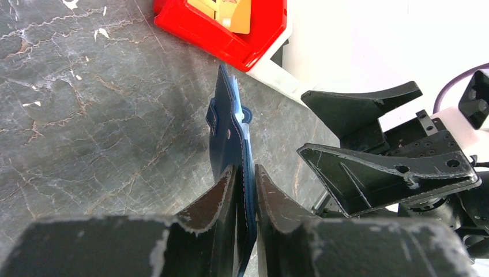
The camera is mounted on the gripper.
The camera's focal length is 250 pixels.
Question: Relative to the red plastic tray located at (230,43), is the gripper on the left side?
Answer: No

Question: What direction should the gripper shift laterally to get closer to the dark navy-blue folding card holder located at (227,124)?
Answer: left

Question: Regarding the picture, is the dark navy-blue folding card holder located at (227,124) down or up from the red plastic tray located at (230,43)?
Answer: down

Question: Does sliding the dark navy-blue folding card holder located at (227,124) across to the red plastic tray located at (230,43) bring it closer to the camera or take it farther from the camera?
Answer: farther

